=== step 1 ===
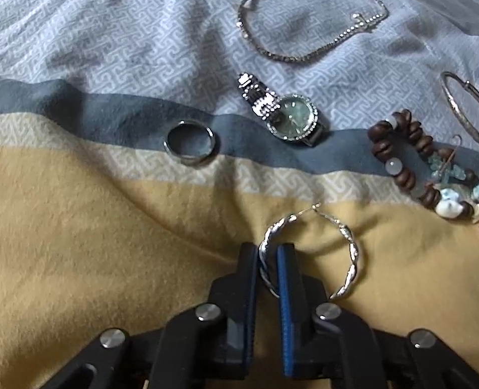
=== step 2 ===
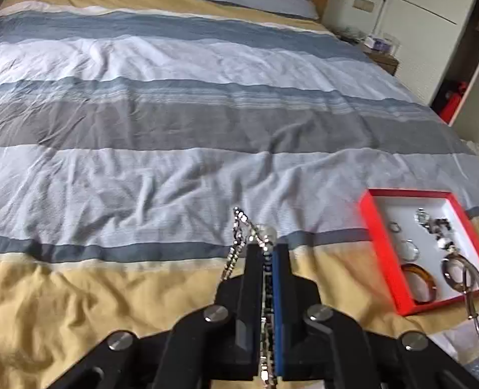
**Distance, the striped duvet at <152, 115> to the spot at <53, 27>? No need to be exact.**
78 centimetres.

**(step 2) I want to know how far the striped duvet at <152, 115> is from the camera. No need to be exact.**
56 centimetres.

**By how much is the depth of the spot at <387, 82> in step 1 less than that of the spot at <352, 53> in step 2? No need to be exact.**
98 centimetres.

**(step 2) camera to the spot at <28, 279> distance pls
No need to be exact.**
28 centimetres.

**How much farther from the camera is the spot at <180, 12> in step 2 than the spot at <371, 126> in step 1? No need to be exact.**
102 centimetres.

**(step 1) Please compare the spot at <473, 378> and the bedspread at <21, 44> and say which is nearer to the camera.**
The spot at <473, 378>.

